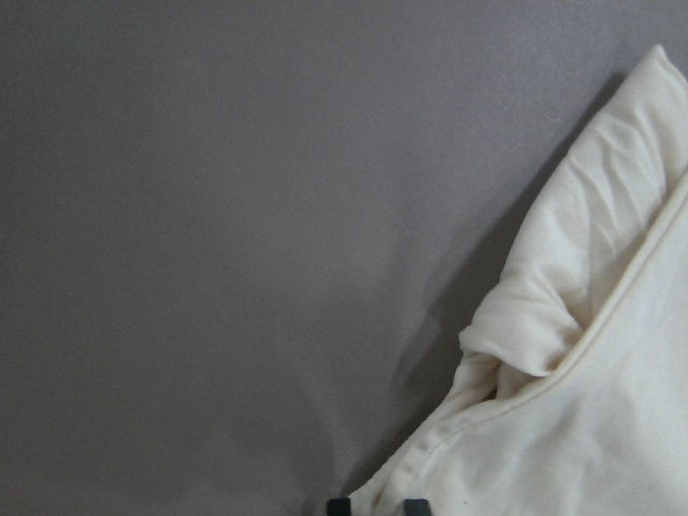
Pixel column 486, row 444 lies at roughly 150mm from the camera.
The photo places pixel column 82, row 493 at a depth of 147mm.
The distance from the camera to pixel column 634, row 270 comes out to 156mm.
The z-distance from the camera to pixel column 350, row 448 is 164mm.
